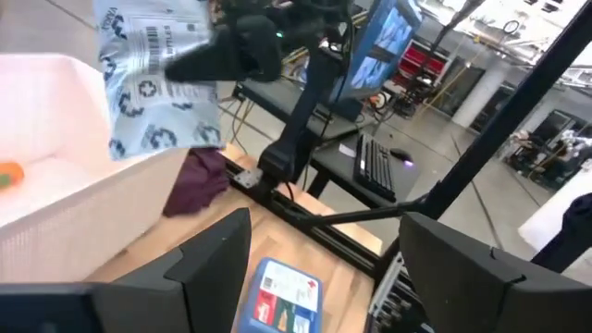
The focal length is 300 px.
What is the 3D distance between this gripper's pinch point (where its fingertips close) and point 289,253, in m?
0.636

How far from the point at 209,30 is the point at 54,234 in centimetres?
28.5

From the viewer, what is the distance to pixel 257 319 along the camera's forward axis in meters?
0.479

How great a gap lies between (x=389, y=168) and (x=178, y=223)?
817mm

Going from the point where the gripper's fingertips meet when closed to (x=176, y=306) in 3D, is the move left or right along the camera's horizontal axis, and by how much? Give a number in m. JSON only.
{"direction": "left", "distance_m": 0.033}

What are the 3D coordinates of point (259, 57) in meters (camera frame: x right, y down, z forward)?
(-0.038, -0.110, 0.293)

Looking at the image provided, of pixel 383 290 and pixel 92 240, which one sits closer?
pixel 92 240

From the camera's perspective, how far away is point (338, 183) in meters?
1.036

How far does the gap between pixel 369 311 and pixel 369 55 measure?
0.782 m

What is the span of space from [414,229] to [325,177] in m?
0.966

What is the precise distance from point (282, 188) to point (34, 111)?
22.42 inches

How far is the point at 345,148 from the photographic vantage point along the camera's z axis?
1236 millimetres

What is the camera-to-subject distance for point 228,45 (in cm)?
29.2

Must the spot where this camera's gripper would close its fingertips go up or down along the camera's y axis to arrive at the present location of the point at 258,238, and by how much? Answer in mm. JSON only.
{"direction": "down", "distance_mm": 144}

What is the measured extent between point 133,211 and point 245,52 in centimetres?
33.6

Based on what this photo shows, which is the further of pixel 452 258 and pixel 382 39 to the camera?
pixel 382 39

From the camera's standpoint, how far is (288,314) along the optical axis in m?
0.514

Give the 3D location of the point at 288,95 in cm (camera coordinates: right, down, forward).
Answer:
(-3.9, -27.8, 112.5)

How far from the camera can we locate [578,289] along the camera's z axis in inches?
2.04

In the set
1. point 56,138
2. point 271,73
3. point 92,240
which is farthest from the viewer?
point 56,138

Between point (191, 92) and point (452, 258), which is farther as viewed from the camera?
point (191, 92)

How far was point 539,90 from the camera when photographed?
43.1cm

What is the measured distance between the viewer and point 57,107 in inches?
22.76

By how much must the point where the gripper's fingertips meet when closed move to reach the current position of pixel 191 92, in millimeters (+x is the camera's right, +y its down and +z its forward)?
(-124, -101, 206)

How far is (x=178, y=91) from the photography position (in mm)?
312

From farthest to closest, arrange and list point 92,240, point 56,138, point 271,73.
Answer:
1. point 56,138
2. point 92,240
3. point 271,73

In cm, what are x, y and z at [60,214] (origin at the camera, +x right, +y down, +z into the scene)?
(-26.1, 4.9, 32.4)
